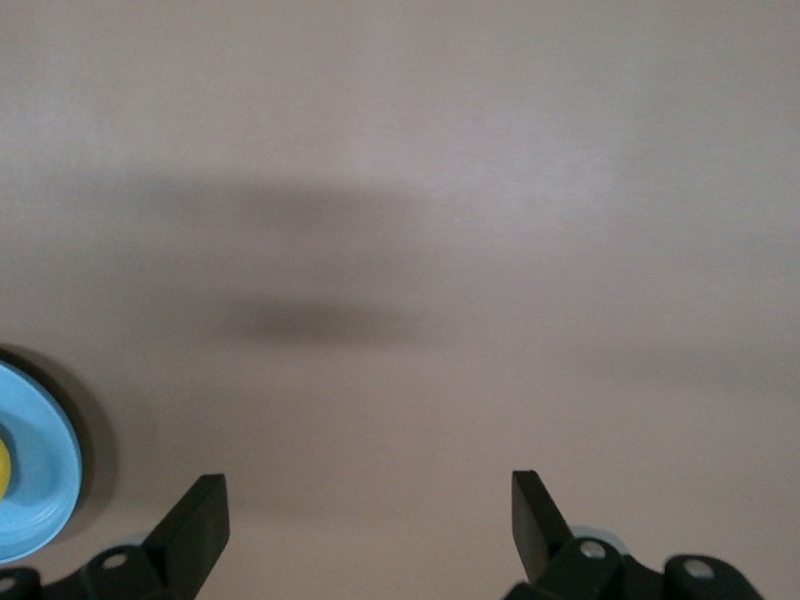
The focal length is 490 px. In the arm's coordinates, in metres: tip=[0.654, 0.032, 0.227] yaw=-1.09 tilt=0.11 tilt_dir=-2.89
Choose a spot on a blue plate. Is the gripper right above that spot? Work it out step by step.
Blue plate: at (38, 431)
Where the gripper would land: (393, 312)
Gap right in the image ~ -0.307 m
Gap up in the image ~ -0.099 m
Image right, in the arm's axes = (cos(yaw), sin(yaw)) = (cos(-1.09), sin(-1.09)) = (0.462, -0.887)
Image up, in the arm's axes = (-sin(yaw), cos(yaw)) = (0.887, 0.462)
Move = gap right * image right + gap up * image up = -0.307 * (0.462, -0.887) + (-0.099) * (0.887, 0.462) = (-0.230, 0.227) m
New position = tip + move = (0.654, 0.032) + (-0.230, 0.227) = (0.424, 0.259) m
Length of the move = sqrt((-0.230)**2 + 0.227**2) = 0.323 m
Lined up (within 0.02 m)? 0.323 >= 0.02, so no
